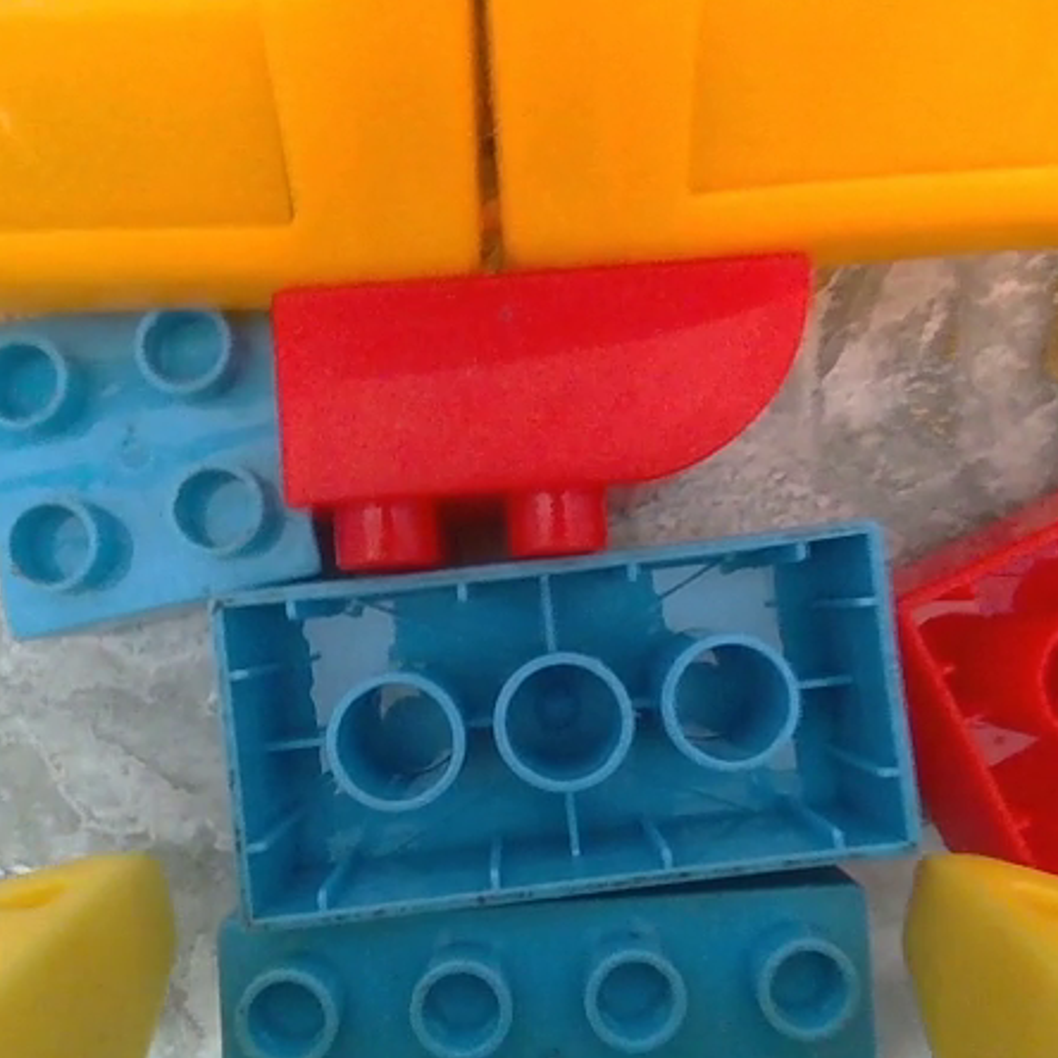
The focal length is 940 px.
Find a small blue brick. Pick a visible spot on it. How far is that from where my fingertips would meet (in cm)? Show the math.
Where the fingertips would meet: pixel (537, 908), depth ≈ 9.3 cm
Small blue brick: pixel (632, 1009), depth ≈ 8.8 cm
Ahead = object depth - fingertip depth = 8.8 - 9.3 = -0.5 cm
Right of the fingertips ≈ 0.9 cm
Down from the fingertips ≈ 0.8 cm
Straight-line distance = √(ahead² + right² + down²) = √((-0.5)² + 0.9² + 0.8²) = 1.3 cm
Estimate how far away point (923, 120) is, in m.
0.076
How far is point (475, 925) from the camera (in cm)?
8.9
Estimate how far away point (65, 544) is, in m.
0.092
